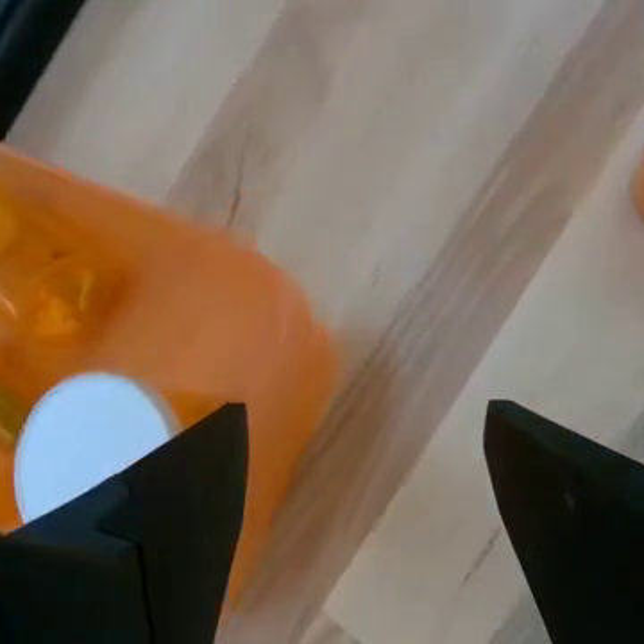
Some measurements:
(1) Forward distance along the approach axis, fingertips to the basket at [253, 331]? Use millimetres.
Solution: Roughly 89 millimetres.
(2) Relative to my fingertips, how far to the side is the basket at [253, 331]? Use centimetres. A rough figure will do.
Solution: Looks like 3 centimetres left.
